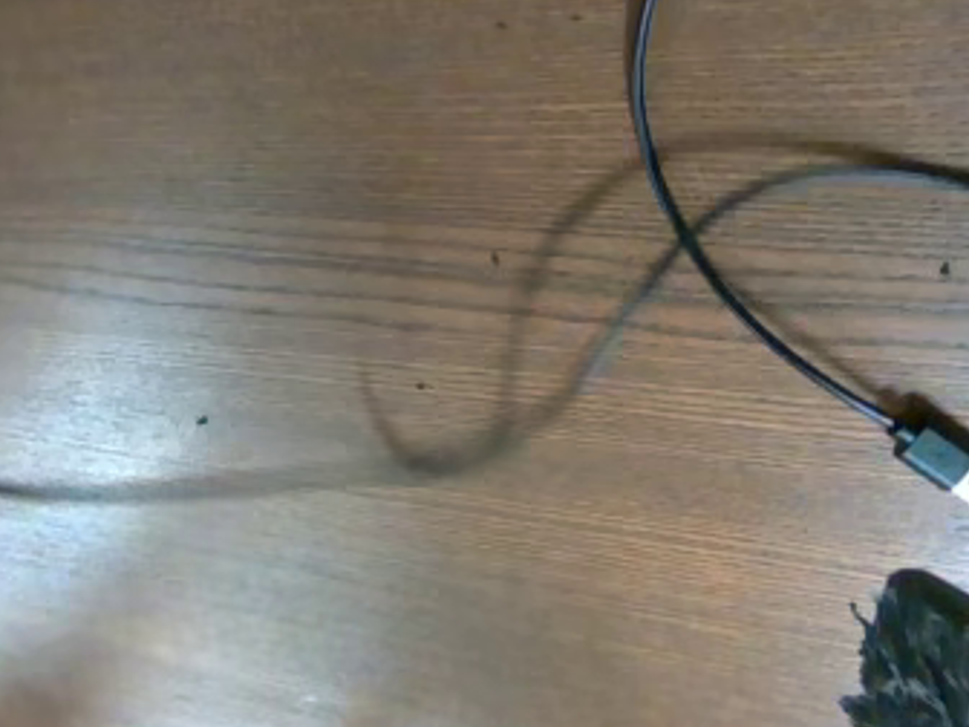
(1) Compute the distance between the fingertips and the plug near 941,451.
Solution: Close to 21.2 cm.
